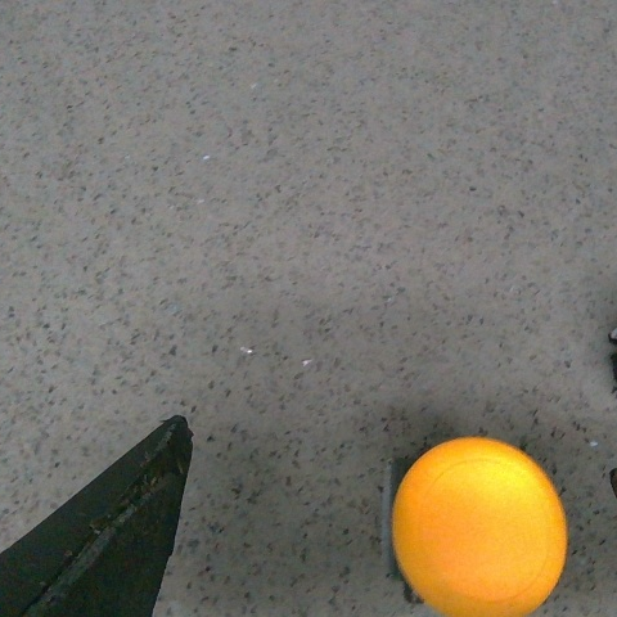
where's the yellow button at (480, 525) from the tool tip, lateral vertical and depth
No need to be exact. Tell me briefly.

To get to the yellow button at (480, 525): 2cm right, 2cm down and 1cm back.

